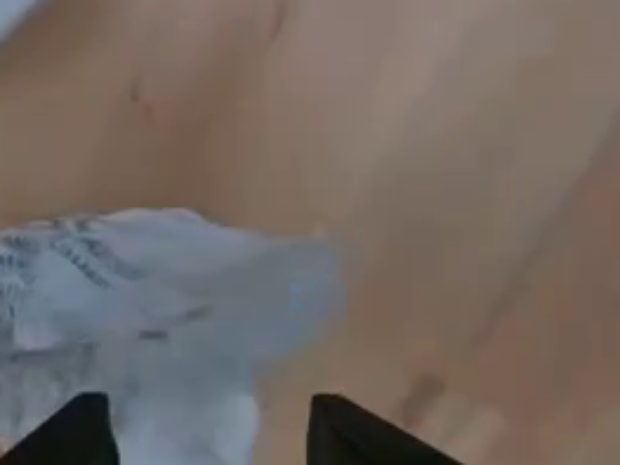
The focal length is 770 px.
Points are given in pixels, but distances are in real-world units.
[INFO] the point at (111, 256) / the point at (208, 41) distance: 1.5 in
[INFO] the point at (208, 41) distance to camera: 5.0 in
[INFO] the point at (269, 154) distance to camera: 5.2 in
